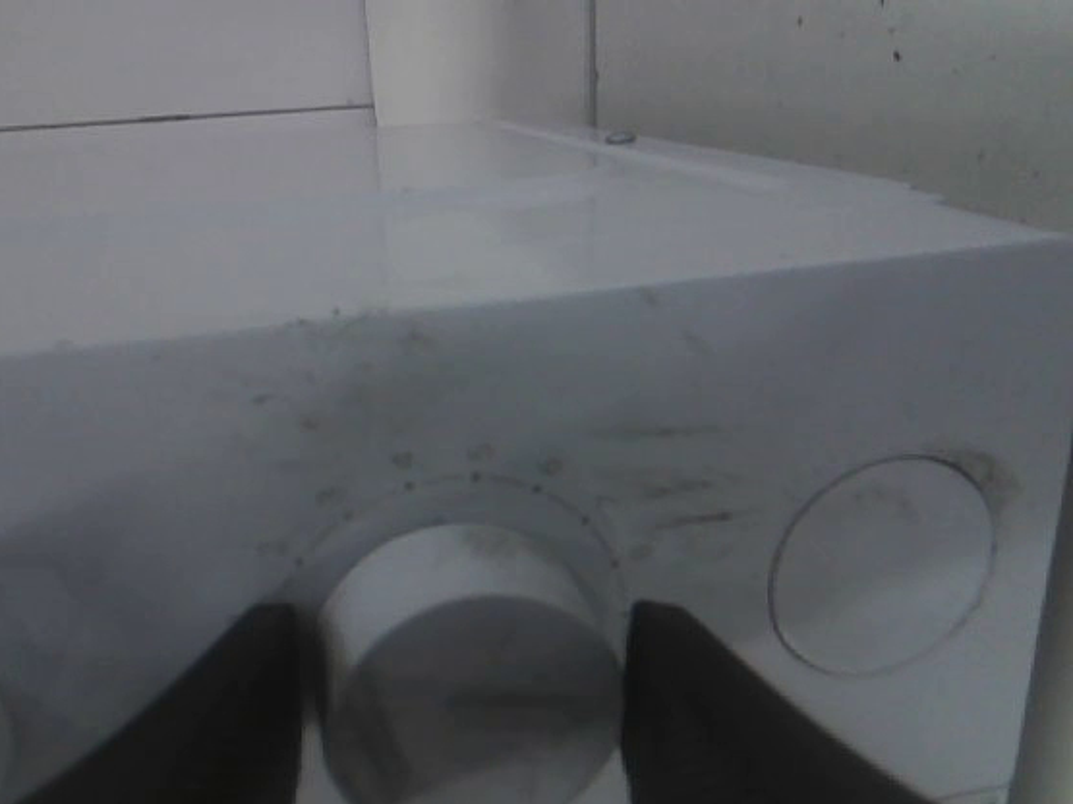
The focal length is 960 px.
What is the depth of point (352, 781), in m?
0.111
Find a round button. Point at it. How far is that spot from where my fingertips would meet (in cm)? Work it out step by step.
Where the fingertips would meet: pixel (455, 676), depth: about 12.0 cm
Round button: pixel (882, 565), depth: about 14.2 cm
Forward = object depth - fingertip depth = 14.2 - 12.0 = 2.2 cm
Right of the fingertips: about 6.2 cm
Down from the fingertips: about -1.1 cm
Total distance = sqrt(forward^2 + right^2 + down^2) = sqrt(2.2^2 + 6.2^2 + (-1.1)^2) = 6.7 cm
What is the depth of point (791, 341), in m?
0.128
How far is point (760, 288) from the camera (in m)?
0.126
